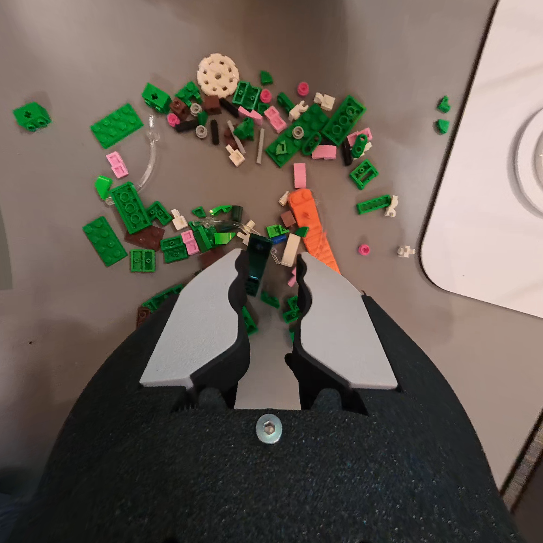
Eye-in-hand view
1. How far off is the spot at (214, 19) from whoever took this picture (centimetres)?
15.7 centimetres from the camera.
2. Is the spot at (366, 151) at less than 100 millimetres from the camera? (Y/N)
N
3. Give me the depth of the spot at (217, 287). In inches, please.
3.8 inches or so.
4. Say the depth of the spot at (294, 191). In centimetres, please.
It's roughly 15.7 centimetres from the lens.
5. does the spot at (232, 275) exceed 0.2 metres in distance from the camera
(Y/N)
N
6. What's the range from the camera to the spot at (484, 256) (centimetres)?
Close to 16.8 centimetres.
